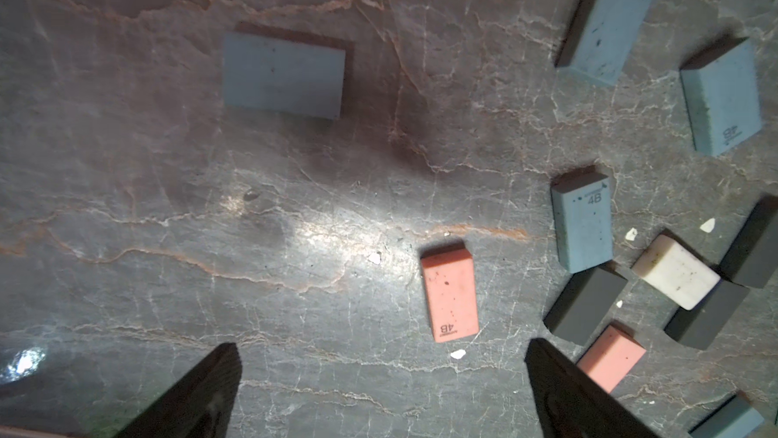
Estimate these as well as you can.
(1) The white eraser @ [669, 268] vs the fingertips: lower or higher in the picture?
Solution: higher
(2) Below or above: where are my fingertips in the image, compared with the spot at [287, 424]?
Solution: above
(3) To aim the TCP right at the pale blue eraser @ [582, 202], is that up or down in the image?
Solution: up
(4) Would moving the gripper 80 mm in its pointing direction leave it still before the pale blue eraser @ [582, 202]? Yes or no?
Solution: no
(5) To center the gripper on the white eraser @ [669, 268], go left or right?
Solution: right
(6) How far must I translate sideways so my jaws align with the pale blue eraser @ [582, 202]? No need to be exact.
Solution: 97 mm to the right
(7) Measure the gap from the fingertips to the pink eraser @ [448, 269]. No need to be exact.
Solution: 61 mm
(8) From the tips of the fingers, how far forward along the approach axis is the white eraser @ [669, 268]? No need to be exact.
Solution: 63 mm
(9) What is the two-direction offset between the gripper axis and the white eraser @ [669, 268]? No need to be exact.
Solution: 158 mm to the right / 21 mm down
